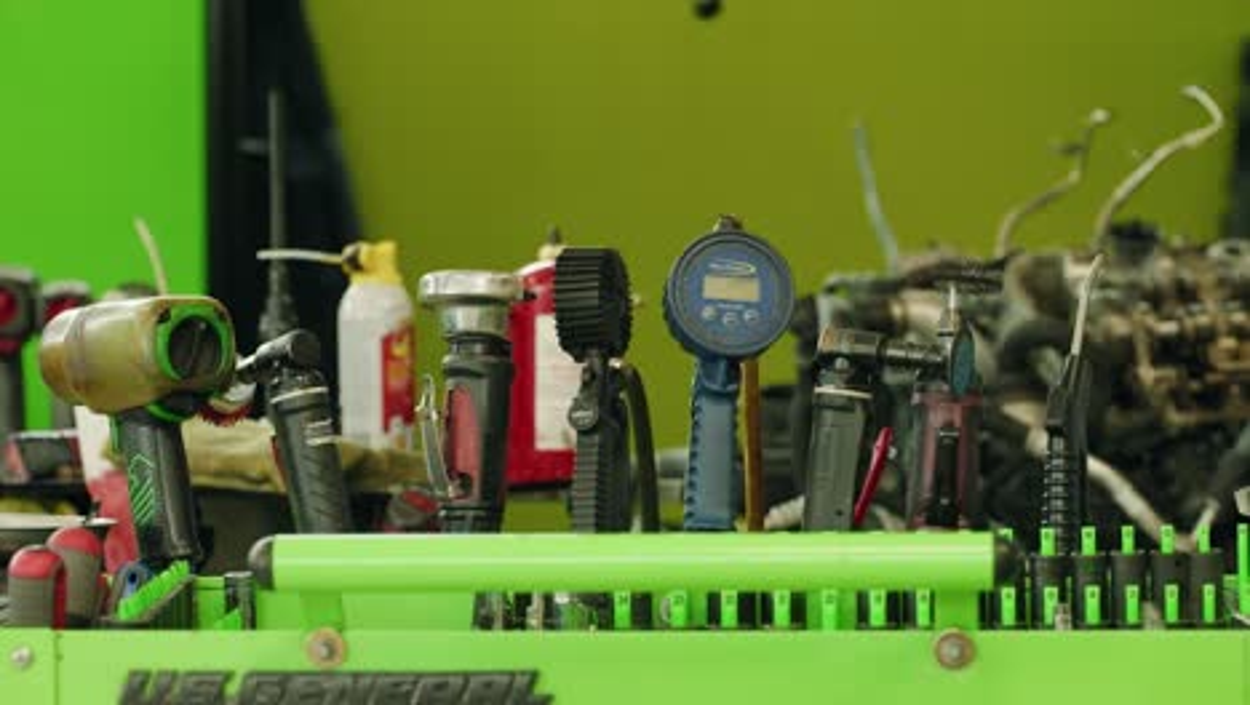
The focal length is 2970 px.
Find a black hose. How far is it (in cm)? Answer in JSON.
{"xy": [642, 447], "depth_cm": 210.1}
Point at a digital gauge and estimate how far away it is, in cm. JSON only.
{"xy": [722, 337], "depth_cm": 190.8}
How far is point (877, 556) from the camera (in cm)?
168.0
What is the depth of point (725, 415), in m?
1.930
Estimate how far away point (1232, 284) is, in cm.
294.5
